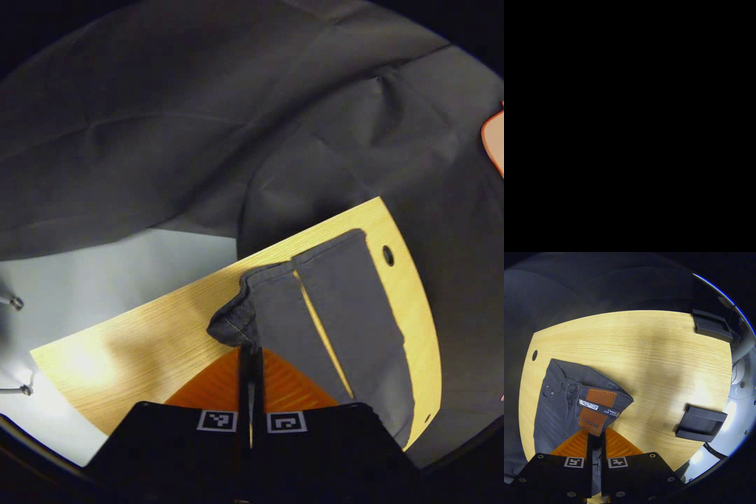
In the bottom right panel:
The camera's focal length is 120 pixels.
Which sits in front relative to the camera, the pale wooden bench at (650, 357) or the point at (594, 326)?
the pale wooden bench at (650, 357)

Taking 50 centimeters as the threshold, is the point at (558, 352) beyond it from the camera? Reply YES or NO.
NO

